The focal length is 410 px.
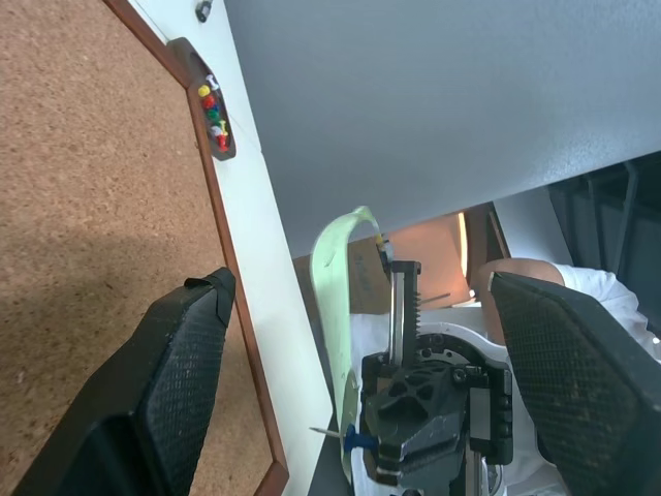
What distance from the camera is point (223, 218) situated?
294mm

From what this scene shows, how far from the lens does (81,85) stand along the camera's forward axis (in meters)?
0.16

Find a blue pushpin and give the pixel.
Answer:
(353, 437)

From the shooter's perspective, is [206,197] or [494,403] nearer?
[494,403]

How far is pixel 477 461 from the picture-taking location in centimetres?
15.5

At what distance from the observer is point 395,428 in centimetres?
11.5

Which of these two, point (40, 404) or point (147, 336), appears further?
point (40, 404)

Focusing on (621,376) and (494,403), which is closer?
(621,376)

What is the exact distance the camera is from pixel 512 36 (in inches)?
28.03

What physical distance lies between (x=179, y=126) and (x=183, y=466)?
0.774 ft

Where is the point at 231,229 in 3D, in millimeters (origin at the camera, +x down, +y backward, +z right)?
(-20, -350, -87)

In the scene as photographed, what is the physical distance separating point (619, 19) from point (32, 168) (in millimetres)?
917

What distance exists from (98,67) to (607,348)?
0.687ft

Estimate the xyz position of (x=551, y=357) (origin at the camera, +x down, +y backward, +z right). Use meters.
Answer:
(0.020, -0.077, 0.042)

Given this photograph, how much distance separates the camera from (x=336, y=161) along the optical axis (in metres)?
0.81

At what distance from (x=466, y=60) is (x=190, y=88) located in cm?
60.3

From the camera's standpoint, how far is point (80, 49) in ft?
0.54

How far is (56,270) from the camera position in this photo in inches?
4.70
